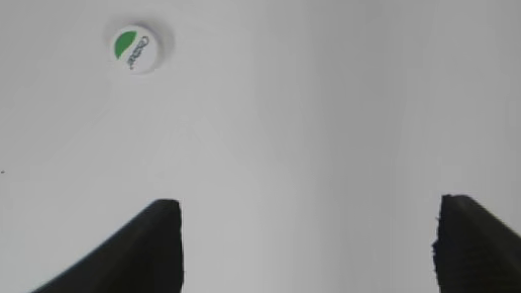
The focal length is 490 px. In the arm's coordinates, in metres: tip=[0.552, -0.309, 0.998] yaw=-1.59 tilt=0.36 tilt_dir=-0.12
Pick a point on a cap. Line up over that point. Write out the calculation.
Cap: at (137, 49)
Going straight down, the gripper lands at: (295, 149)
Error right in the picture ≈ -0.098 m
Error up in the picture ≈ 0.064 m
Picture right, in the arm's axes = (cos(yaw), sin(yaw)) = (cos(-1.59), sin(-1.59)) = (-0.019, -1.000)
Picture up, in the arm's axes = (-sin(yaw), cos(yaw)) = (1.000, -0.019)
Move = error right × picture right + error up × picture up = -0.098 × (-0.019, -1.000) + 0.064 × (1.000, -0.019) = (0.066, 0.097) m
Target = tip + move = (0.552, -0.309) + (0.066, 0.097) = (0.618, -0.212) m
Length of the move = √(0.066² + 0.097²) = 0.117 m
Lined up to begin with (within 0.02 m)? 0.117 ≥ 0.02, so no
